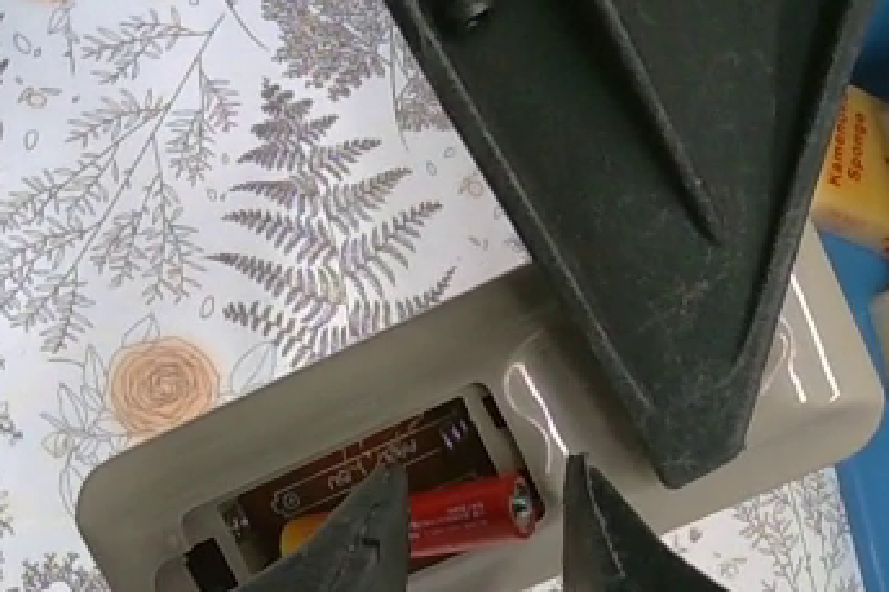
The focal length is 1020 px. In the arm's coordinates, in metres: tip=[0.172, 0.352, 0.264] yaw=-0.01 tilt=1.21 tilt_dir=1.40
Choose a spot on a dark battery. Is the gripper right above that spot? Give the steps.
Dark battery: at (471, 515)
Spot straight below the gripper: (471, 494)
Error right in the image ≈ 0.000 m
Error up in the image ≈ -0.003 m
Image right, in the arm's axes = (cos(yaw), sin(yaw)) = (cos(-0.01), sin(-0.01)) = (1.000, -0.010)
Image up, in the arm's axes = (-sin(yaw), cos(yaw)) = (0.010, 1.000)
Move = error right × image right + error up × image up = 0.000 × (1.000, -0.010) + (-0.003) × (0.010, 1.000) = (0.000, -0.003) m
Target = tip + move = (0.172, 0.352) + (0.000, -0.003) = (0.172, 0.349) m
Length of the move = √(0.000² + (-0.003)²) = 0.003 m
Lined up (within 0.02 m)? 0.003 < 0.02, so yes
